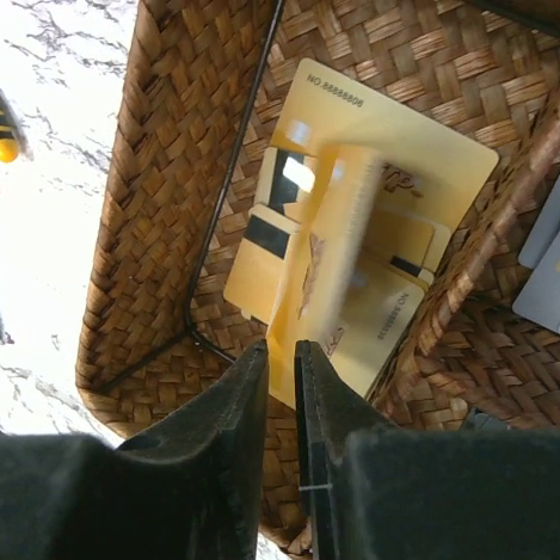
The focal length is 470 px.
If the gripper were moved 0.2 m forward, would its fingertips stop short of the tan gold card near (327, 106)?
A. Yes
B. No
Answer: B
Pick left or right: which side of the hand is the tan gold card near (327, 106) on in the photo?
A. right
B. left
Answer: A
